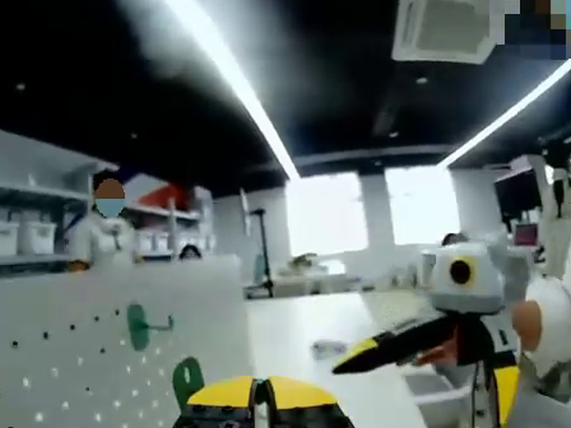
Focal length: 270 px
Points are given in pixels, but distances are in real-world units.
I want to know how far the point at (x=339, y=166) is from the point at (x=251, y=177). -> 176 centimetres
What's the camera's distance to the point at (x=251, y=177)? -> 531 centimetres
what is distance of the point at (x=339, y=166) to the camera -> 534 centimetres
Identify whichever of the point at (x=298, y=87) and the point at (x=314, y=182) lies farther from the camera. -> the point at (x=314, y=182)
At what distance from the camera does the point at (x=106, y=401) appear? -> 14 centimetres
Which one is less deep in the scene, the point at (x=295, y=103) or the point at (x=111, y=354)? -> the point at (x=111, y=354)
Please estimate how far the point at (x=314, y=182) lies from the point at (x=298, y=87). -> 276 centimetres
